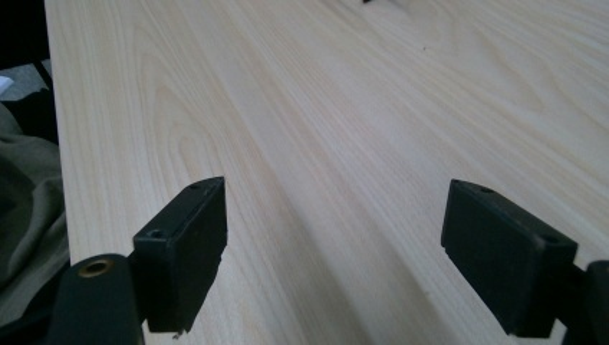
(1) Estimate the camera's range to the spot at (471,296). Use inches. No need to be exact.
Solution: ~5 in
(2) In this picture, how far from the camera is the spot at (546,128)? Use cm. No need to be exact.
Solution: ~15 cm
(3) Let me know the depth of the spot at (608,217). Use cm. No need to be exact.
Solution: ~13 cm
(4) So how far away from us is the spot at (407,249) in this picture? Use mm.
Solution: ~131 mm
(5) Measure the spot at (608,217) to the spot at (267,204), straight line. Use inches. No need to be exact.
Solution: ~6 in
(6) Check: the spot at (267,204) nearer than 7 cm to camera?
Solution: no
